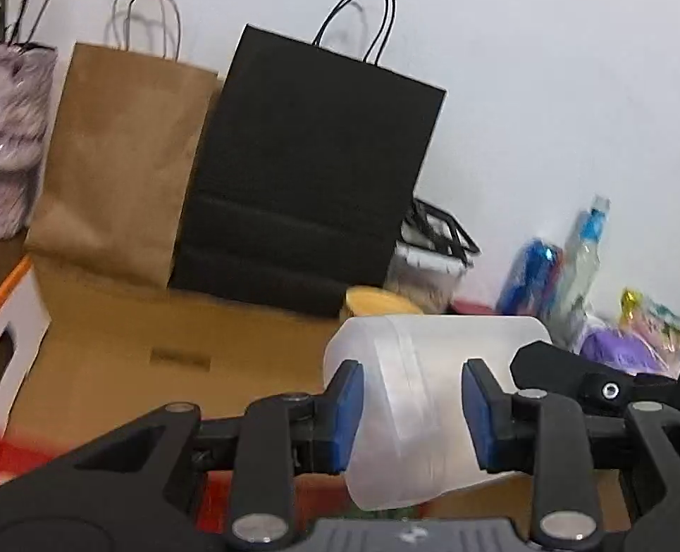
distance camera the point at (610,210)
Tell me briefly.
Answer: Looking through the camera, the point at (610,210) is about 800 millimeters away.
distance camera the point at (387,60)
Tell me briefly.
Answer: Looking through the camera, the point at (387,60) is about 665 millimeters away.
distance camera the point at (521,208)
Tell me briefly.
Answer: Looking through the camera, the point at (521,208) is about 776 millimeters away.
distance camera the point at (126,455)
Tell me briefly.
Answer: Looking through the camera, the point at (126,455) is about 88 millimeters away.
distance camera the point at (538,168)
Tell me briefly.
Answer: Looking through the camera, the point at (538,168) is about 754 millimeters away.
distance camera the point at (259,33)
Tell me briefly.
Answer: Looking through the camera, the point at (259,33) is about 539 millimeters away.
